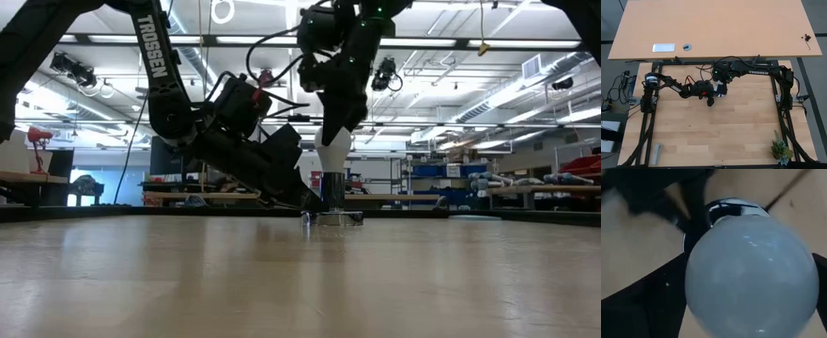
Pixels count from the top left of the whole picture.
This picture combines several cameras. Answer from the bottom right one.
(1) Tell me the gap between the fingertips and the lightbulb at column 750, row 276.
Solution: 1.0 in
